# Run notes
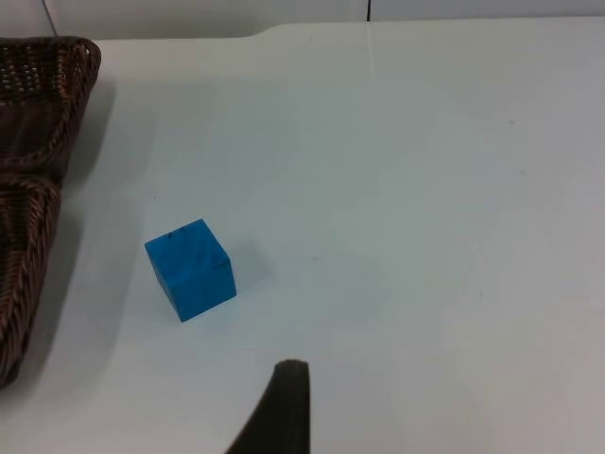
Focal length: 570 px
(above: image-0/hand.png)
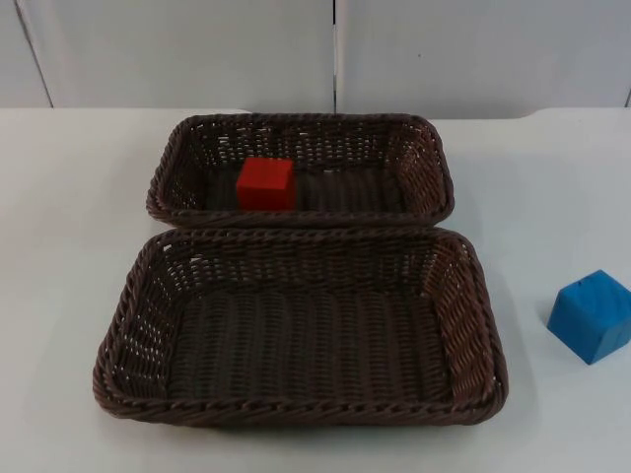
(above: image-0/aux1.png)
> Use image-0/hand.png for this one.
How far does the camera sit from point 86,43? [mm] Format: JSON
{"result_mm": 580}
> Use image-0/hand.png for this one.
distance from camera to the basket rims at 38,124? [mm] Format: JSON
{"result_mm": 584}
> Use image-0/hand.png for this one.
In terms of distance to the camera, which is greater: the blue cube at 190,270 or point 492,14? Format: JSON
{"result": "point 492,14"}
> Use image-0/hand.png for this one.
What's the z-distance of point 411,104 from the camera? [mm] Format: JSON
{"result_mm": 617}
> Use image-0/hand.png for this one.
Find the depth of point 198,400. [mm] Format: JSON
{"result_mm": 410}
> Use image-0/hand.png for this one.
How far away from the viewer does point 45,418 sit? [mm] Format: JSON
{"result_mm": 404}
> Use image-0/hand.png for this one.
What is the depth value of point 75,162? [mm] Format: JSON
{"result_mm": 572}
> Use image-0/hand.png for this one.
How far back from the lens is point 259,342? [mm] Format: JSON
{"result_mm": 438}
